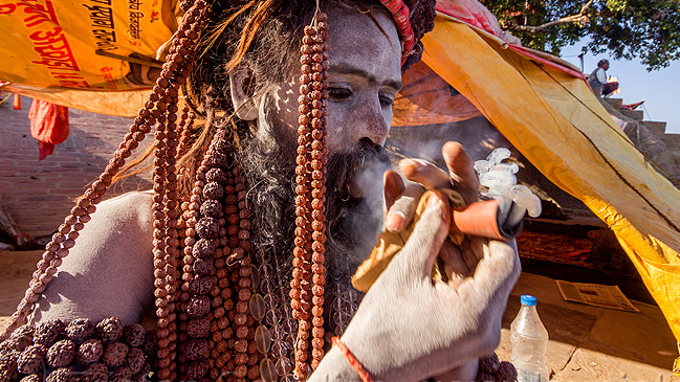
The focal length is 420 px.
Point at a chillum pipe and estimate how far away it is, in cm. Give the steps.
Pixel: (489, 219)
Endpoints: (452, 220), (524, 216)
Size in the image = √((524 - 452)² + (220 - 216)²) = 72 px
True size ≈ 6.5 cm
Distance from the camera = focal length × true size / size in the image = 420 × 6.5 / 72 = 37.9 cm
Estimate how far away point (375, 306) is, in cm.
42.5
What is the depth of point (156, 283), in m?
0.505
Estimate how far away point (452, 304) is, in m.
0.403
